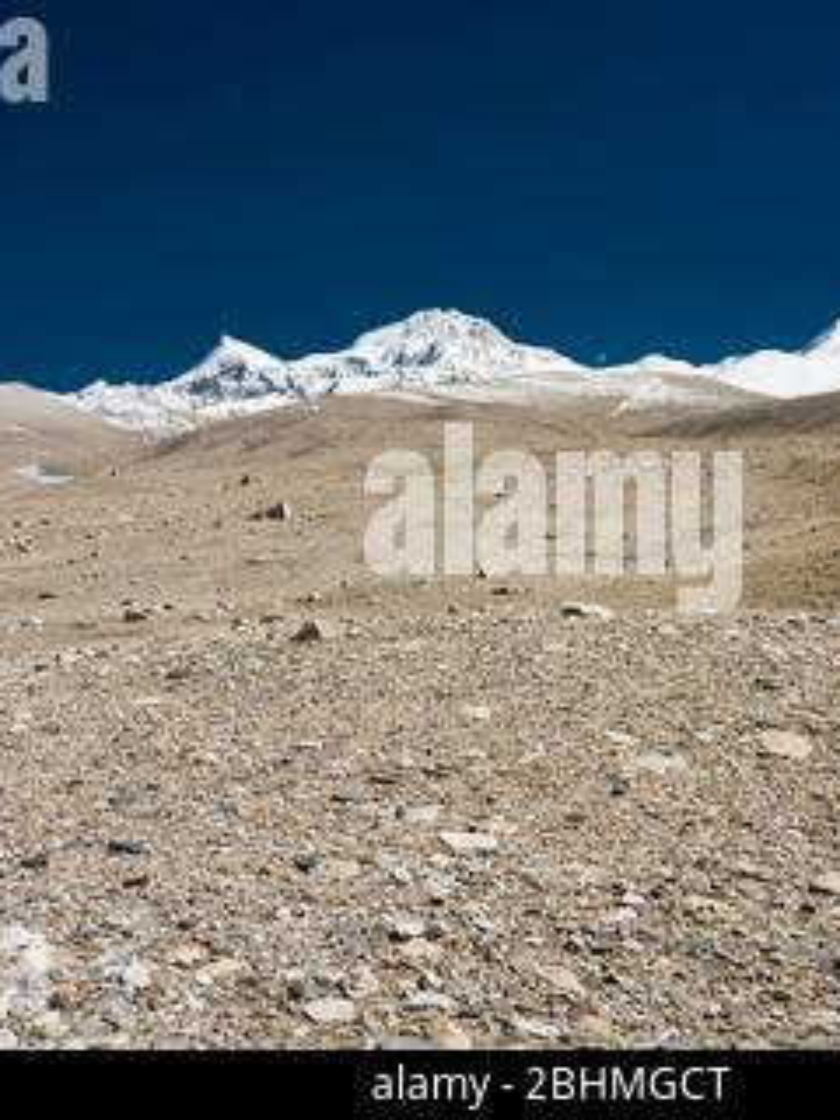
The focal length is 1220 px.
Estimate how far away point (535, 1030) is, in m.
5.05
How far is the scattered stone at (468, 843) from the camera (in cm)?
689.1
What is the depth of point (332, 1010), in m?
5.11
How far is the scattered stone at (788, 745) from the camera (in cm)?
860.9
